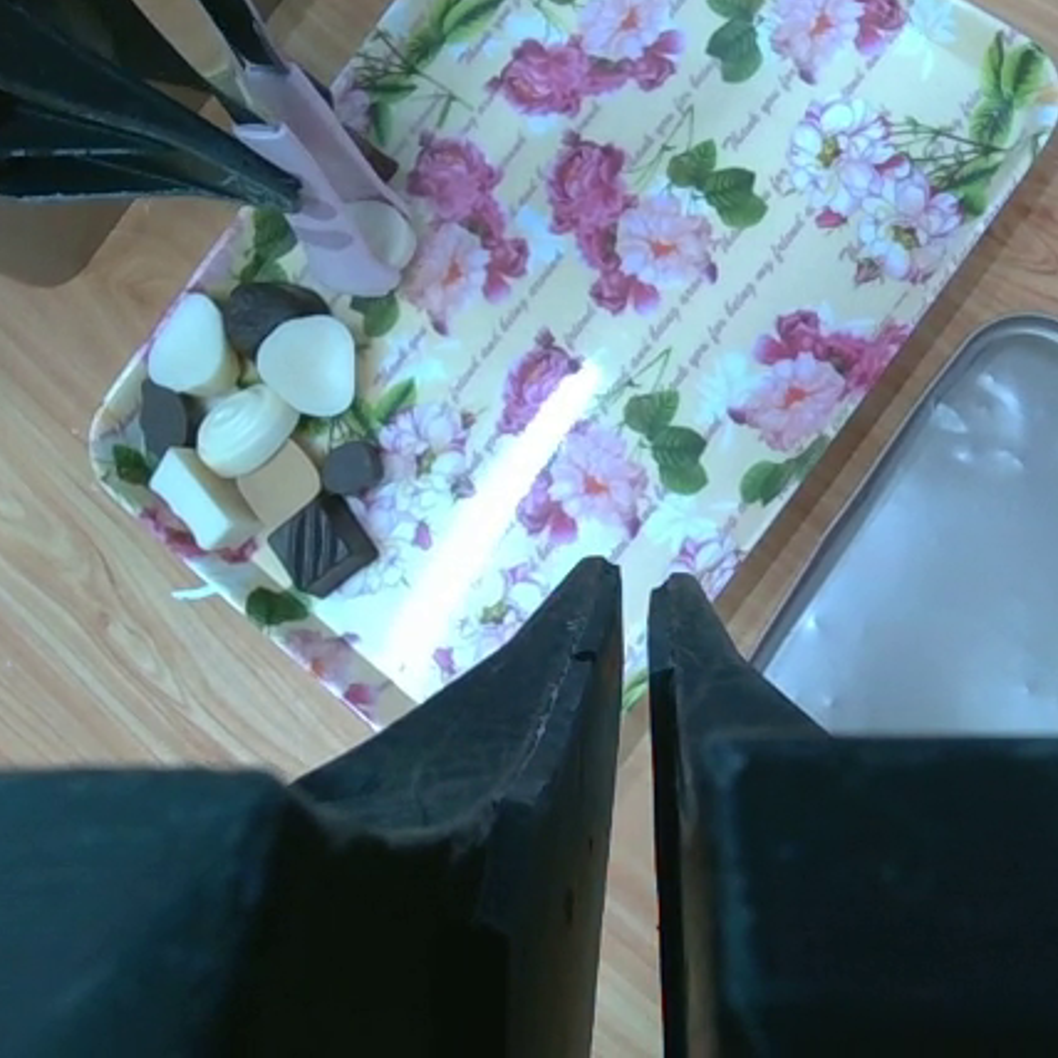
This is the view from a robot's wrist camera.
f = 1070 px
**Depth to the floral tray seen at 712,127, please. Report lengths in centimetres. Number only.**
35.5

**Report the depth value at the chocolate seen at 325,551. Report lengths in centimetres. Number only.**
34.5

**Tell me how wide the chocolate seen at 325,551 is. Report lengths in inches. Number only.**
1.1

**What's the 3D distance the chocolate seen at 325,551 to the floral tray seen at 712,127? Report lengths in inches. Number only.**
7.4

